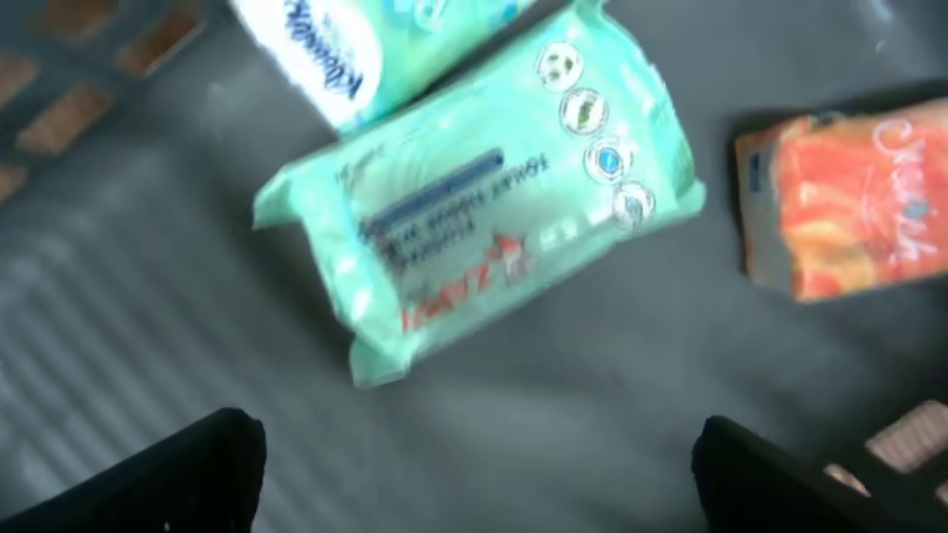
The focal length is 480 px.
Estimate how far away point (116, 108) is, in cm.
14.5
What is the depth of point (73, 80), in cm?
12.9
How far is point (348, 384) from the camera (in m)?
0.17
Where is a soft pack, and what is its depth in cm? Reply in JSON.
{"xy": [474, 193], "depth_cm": 14.1}
